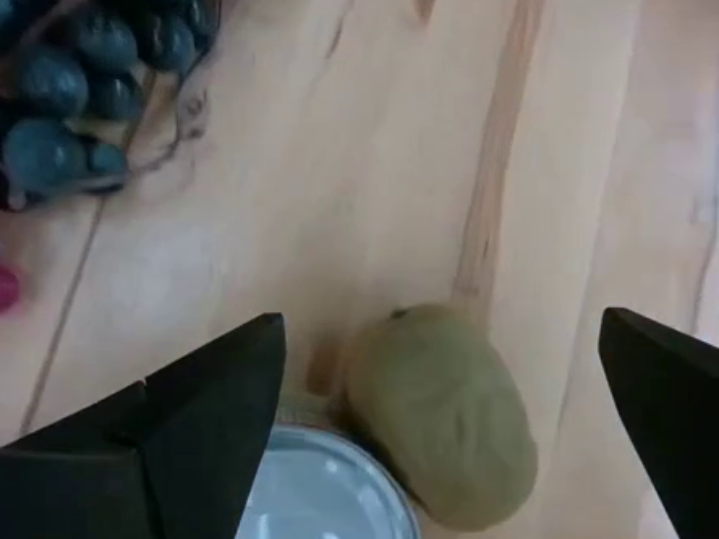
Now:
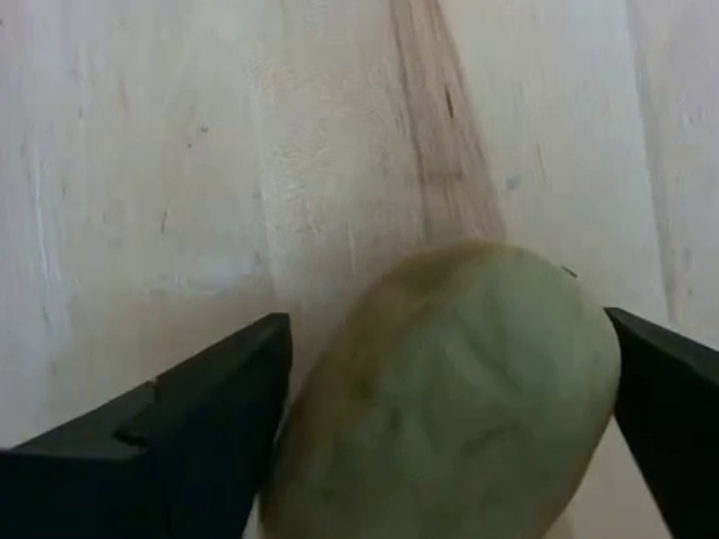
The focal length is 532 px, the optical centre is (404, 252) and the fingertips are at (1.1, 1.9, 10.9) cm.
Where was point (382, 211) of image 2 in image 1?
[427, 294]
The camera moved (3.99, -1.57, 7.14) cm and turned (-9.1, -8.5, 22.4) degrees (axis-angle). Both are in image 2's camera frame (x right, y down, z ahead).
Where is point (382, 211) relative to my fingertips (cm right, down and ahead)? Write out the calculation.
Match in image 1: (427, 294)
Lens distortion: small
Without the rotation = (427, 294) rotated by (9.1, 8.5, -22.4) degrees = (504, 184)
Parallax in x = 504 - 382 = 122 px
Pixels from centre = 504 - 404 = 100 px
Depth = (focal length × move right - pixels from centre × move ahead) / parallax = (532 × 3.99 - 100 × 7.14) / 122 = (2122.68 - 714) / 122 = 1408.68 / 122 = 11.5 cm
Right of the camera = (x - centre x) × depth / focal length = (382 - 404) × 11.5 / 532 = -0.5 cm
Down from the camera = (y - centre y) × depth / focal length = (211 - 252) × 11.5 / 532 = -0.9 cm
From the fingertips = (right, down, depth) - fingertips = (-0.5, -0.9, 11.5) - (1.1, 1.9, 10.9) = (-1.6, -2.8, 0.6) cm
Between the fingers? no
